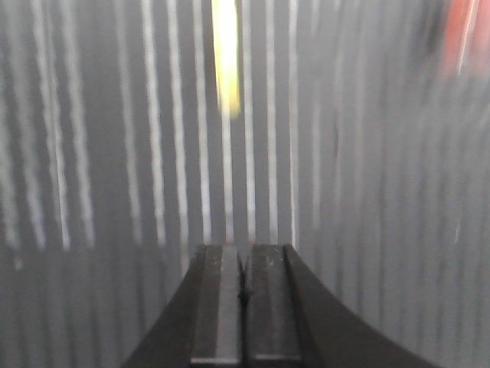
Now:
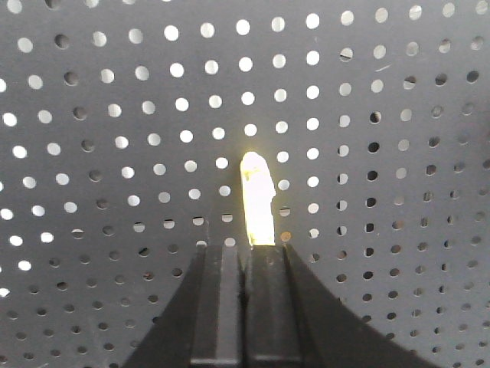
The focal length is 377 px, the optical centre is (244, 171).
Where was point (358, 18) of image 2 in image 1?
out of view
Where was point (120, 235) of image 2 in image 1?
[109, 85]
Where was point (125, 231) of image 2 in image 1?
[114, 81]
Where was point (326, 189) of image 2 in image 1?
[279, 62]
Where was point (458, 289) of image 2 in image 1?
[394, 171]
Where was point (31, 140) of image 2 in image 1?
out of view
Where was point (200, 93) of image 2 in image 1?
out of view
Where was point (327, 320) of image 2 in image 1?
on the gripper
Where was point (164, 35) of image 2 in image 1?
out of view
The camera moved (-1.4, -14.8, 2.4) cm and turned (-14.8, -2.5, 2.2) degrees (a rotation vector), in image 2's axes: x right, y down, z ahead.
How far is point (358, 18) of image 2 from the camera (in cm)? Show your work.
Same point in image 1: out of view, so can't triangulate
Estimated depth ~ 17.5 cm
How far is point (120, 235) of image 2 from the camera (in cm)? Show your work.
Same point in image 1: (109, 85)
Lens distortion: small
Without the rotation = (109, 85) rotated by (14.8, 2.5, -2.2) degrees = (110, -18)
Disparity in y = -18 - 235 = -253 px
Pixels from centre = -18 - 171 = -189 px
Depth = (focal length * move down - pixels from centre * move ahead) / disparity = (377 * (-14.8) - (-189) * 2.4) / (-253) = (-5579.6 - (-453.6)) / (-253) = -5126 / (-253) = 20.3 cm
